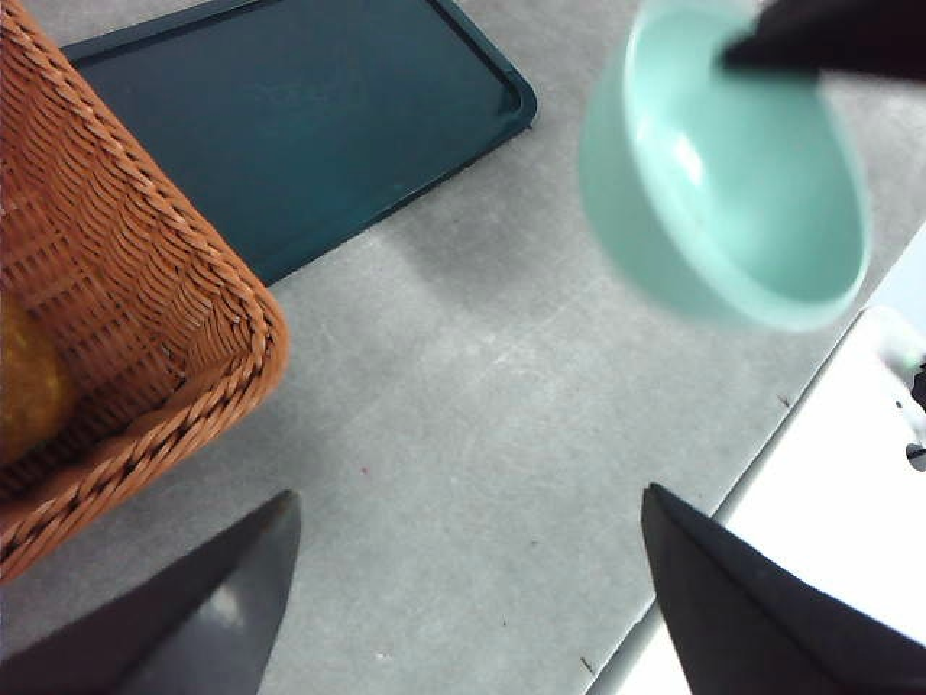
Please tell me if, in the camera image, the end effector must shift up or down to be aimed at the bowl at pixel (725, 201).
Answer:
up
What is the remaining forward travel for the fingers to reach the brown wicker basket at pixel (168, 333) in millimeters?
Answer:
171 mm
lateral delta fingertips to the brown wicker basket
I need it in millimeters.
Answer:
left 136 mm
Lateral shift needed to align the end effector with the bowl in millimeters?
Answer:
right 110 mm
How far ahead of the fingertips, along the approach axis, is the bowl in millimeters?
Answer:
191 mm
